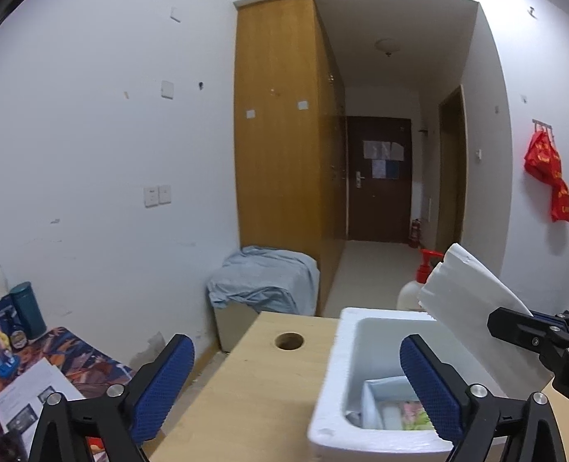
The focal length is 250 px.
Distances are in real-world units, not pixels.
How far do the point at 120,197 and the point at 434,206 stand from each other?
127.87 inches

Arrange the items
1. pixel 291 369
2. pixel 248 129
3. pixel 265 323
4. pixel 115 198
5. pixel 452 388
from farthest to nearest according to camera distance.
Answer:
pixel 248 129
pixel 115 198
pixel 265 323
pixel 291 369
pixel 452 388

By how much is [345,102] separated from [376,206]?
1771 millimetres

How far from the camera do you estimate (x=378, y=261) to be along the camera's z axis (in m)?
3.07

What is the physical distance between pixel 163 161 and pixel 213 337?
1081 millimetres

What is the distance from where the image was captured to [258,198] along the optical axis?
5.682 ft

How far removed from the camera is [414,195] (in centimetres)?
366.3

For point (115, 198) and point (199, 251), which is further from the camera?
point (199, 251)

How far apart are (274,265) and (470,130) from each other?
201.7 cm

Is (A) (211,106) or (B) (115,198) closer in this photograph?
(B) (115,198)

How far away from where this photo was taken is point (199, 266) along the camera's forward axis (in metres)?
1.37

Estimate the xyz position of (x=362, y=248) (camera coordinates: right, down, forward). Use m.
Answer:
(1.152, 0.246, 3.636)

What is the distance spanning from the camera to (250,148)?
5.486ft

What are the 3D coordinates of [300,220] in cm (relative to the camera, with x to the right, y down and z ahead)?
(10.3, -7.2, 167.7)

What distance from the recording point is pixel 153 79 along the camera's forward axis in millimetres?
916

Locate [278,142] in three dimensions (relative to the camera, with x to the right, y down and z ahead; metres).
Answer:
(-0.042, -0.586, 1.608)

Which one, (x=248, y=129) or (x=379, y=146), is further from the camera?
(x=379, y=146)

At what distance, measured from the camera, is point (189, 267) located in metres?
1.28

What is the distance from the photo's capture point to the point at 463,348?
0.21m

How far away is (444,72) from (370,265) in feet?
8.34

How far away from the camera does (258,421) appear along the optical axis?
0.28 metres

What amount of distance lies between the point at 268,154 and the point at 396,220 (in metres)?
2.91

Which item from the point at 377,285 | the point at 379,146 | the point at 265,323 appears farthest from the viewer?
the point at 379,146
